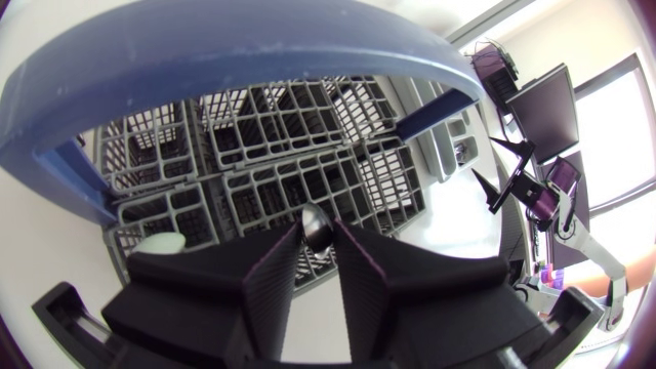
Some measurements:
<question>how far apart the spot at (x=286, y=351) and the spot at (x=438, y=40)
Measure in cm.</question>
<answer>28.6 centimeters.</answer>
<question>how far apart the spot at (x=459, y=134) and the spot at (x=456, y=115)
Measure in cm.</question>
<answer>5.5 centimeters.</answer>
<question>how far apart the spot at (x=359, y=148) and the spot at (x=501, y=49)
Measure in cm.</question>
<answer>146.1 centimeters.</answer>
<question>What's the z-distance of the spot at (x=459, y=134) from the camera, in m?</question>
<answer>0.510 meters.</answer>
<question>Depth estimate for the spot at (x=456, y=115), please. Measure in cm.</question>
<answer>48.6 centimeters.</answer>
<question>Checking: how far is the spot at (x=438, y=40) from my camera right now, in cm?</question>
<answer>6.0 centimeters.</answer>
